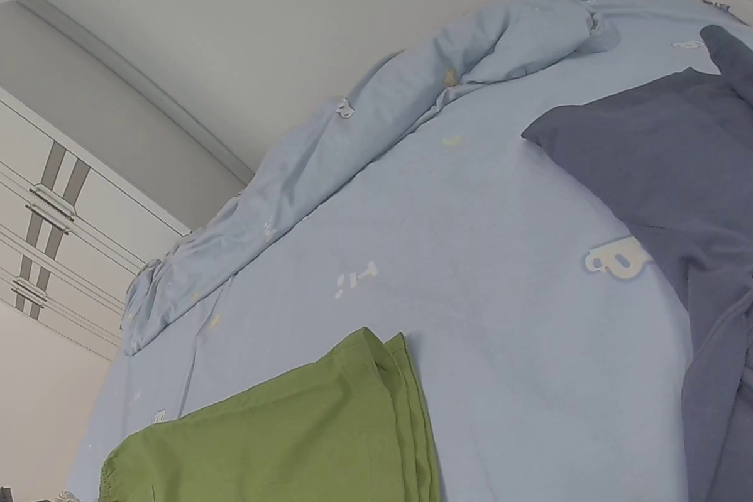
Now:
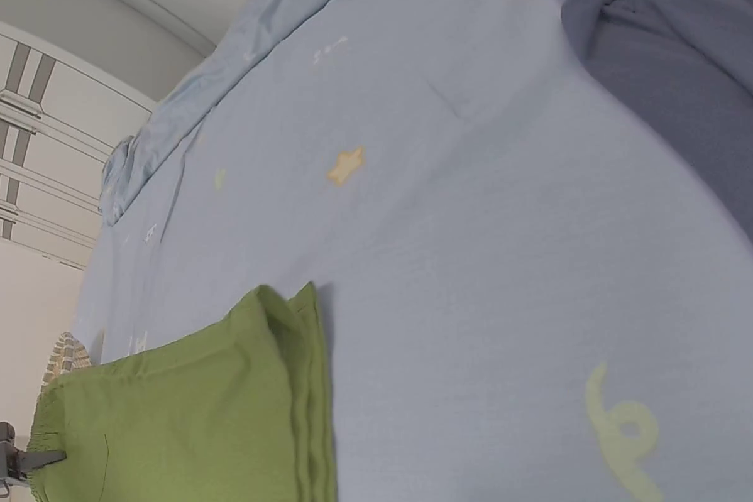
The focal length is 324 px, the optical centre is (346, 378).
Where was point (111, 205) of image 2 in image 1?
[130, 337]
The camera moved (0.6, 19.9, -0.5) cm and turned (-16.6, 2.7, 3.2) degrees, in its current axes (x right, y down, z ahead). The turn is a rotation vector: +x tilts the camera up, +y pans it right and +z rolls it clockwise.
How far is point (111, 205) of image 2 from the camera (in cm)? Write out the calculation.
Match in image 1: (130, 337)
Lens distortion: too large to triangulate
Estimated depth ~ 78.5 cm
